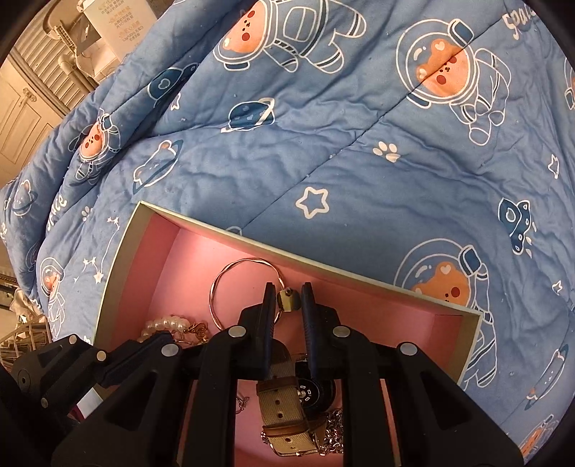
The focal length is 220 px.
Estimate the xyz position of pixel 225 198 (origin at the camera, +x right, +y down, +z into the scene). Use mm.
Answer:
(-46, -25, 160)

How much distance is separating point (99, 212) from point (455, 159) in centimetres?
34.4

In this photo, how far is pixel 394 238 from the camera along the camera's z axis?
0.129 m

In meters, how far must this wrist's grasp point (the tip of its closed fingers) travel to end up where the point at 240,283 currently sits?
0.033

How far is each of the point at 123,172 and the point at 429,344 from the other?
1.020ft

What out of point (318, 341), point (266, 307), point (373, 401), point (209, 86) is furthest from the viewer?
point (209, 86)

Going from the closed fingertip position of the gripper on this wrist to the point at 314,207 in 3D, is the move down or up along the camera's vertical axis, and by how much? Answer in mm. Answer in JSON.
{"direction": "up", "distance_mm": 53}

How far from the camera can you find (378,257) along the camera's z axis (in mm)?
128

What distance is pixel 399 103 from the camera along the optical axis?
130 millimetres

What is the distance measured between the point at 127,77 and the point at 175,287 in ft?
0.669

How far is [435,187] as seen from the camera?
0.435 ft

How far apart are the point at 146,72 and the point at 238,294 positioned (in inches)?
8.33

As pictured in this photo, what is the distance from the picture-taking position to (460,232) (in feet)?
0.392

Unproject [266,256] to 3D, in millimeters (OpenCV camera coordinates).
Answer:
(-11, 13, 118)

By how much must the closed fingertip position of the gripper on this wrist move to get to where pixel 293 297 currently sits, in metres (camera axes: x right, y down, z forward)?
(0.003, 0.002, -0.004)

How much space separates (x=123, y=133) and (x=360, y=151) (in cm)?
23.3

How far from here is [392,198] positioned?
0.136 meters

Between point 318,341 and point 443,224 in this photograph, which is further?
point 443,224

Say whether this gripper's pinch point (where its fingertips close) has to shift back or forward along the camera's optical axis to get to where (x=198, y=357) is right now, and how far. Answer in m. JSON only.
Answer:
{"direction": "back", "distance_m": 0.060}

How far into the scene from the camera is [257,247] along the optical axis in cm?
9.7

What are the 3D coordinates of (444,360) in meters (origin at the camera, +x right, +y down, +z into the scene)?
(0.083, 0.068, 0.079)

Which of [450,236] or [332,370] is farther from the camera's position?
[450,236]

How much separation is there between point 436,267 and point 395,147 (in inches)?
3.59

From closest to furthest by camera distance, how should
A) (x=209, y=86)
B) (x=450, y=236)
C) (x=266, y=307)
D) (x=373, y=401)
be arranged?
(x=373, y=401), (x=266, y=307), (x=450, y=236), (x=209, y=86)

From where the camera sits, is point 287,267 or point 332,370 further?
point 287,267

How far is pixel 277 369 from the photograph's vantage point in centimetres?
7.9

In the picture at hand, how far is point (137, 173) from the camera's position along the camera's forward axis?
18.3cm
